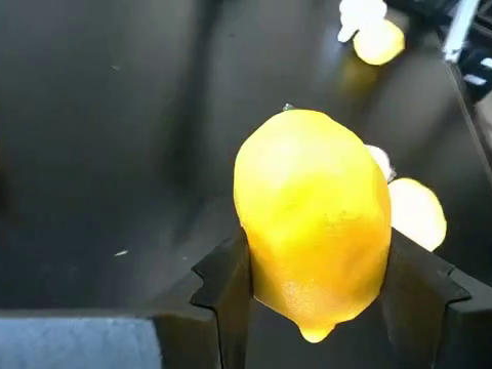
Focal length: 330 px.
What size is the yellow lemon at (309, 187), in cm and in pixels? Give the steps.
Real size ≈ 6.4 cm
Opposite edges: (292, 108), (339, 323)
Size in pixels = √((339 − 292)² + (323 − 108)²) = 220 px
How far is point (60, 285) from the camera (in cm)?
18.5
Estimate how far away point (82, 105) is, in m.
0.244
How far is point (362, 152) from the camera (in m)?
0.093
